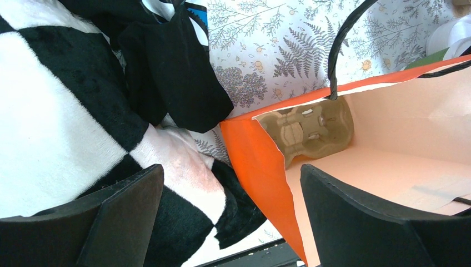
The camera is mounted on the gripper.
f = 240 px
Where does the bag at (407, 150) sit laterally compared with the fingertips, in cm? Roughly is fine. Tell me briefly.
Probably 23 cm right.

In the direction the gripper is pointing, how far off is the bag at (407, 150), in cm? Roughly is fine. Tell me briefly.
I'd say 10 cm.

